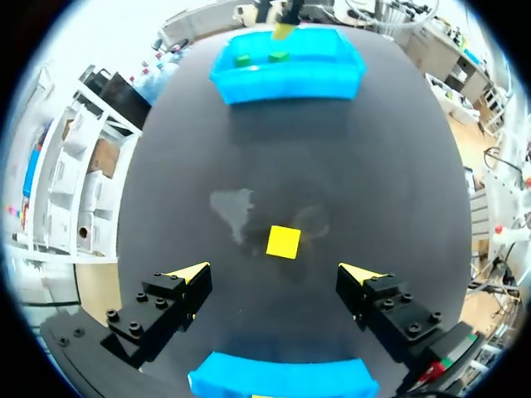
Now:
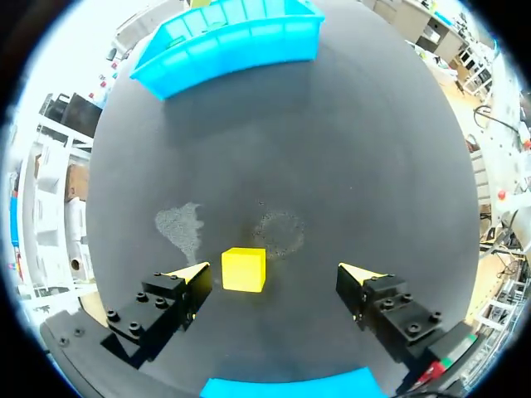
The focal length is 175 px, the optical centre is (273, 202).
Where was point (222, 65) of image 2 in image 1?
[284, 89]
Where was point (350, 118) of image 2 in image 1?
[373, 148]
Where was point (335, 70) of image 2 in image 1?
[368, 109]
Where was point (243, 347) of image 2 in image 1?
[259, 318]
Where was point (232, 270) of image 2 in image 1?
[277, 239]
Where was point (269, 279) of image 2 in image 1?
[297, 257]
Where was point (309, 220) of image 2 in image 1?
[335, 216]
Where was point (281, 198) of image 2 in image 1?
[317, 197]
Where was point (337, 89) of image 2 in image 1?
[367, 125]
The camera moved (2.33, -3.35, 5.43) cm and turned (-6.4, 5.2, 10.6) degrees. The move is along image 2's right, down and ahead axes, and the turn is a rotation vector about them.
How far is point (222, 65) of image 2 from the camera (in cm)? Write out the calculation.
Match in image 1: (284, 89)
Lens distortion: too large to triangulate
Depth by eye ≈ 15.3 cm
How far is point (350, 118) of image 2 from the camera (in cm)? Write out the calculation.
Match in image 1: (373, 148)
Lens distortion: too large to triangulate
Depth by eye ≈ 15.5 cm
